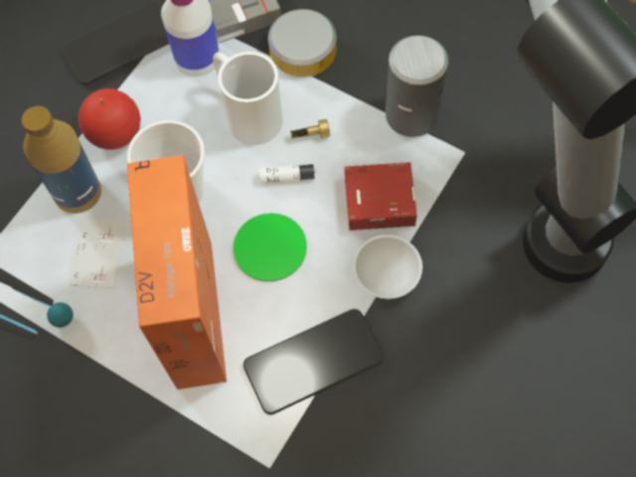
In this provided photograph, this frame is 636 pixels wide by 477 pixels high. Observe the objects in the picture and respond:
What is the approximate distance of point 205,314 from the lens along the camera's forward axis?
88.5 cm

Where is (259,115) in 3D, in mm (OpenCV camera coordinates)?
(-68, -143, 1091)

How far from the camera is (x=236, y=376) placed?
1.027 metres

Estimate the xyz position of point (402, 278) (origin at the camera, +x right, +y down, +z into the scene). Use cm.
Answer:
(9.6, 4.6, 106.5)

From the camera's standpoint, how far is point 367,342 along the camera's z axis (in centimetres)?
103.0

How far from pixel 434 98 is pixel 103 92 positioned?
0.389 meters

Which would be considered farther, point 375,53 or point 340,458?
point 375,53

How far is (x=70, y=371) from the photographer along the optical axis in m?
1.035

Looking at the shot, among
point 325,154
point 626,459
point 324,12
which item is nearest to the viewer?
point 626,459

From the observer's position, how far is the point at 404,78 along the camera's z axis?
1.040 meters

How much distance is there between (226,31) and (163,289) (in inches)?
18.42

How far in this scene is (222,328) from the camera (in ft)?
3.446

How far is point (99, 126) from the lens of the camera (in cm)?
109.6

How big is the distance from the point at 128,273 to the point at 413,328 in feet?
1.090

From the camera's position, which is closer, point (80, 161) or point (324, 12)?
point (80, 161)

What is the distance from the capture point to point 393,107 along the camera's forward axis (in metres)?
1.106

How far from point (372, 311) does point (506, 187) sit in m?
0.225
